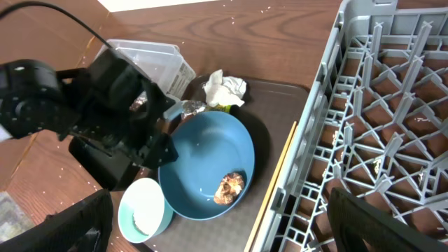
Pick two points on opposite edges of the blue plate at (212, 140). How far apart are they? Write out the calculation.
True span ~ 19.9 cm
Edges: (188, 217), (228, 114)
Span in pixels = sqrt((228 - 188)**2 + (217 - 114)**2) = 110 px
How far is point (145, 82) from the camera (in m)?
0.32
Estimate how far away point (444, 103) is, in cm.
31.9
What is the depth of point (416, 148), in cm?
31.3
